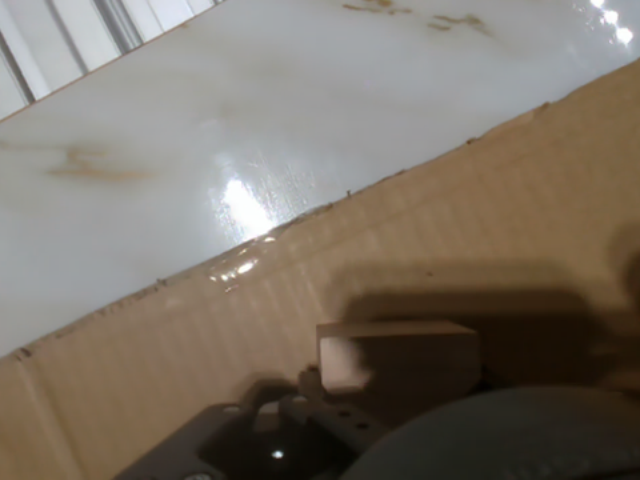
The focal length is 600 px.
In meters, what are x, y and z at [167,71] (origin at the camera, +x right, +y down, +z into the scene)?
(-0.064, -0.070, 0.250)

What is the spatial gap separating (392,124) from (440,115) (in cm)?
2.0

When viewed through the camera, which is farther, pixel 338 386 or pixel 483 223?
pixel 483 223

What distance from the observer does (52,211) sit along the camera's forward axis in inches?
9.66

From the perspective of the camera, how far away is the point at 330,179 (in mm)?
248

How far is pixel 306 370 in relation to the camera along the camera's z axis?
24.2 cm

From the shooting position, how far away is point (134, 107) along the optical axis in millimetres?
249

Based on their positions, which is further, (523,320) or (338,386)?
(523,320)

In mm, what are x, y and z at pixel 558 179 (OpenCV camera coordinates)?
(95, -24, 248)

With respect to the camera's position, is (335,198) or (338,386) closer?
(338,386)

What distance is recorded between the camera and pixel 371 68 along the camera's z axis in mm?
251

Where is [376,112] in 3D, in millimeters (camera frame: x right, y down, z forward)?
(23, -53, 250)

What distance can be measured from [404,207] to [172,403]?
0.402 ft

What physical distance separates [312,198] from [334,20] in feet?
0.24

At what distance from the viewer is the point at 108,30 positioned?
25.2 centimetres

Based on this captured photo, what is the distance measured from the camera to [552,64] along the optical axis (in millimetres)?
252

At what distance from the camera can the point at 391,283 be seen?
0.802ft

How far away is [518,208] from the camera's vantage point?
24.7 cm

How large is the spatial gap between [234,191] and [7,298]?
0.336 feet

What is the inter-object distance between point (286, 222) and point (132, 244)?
0.06m

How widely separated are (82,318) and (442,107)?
6.71 inches
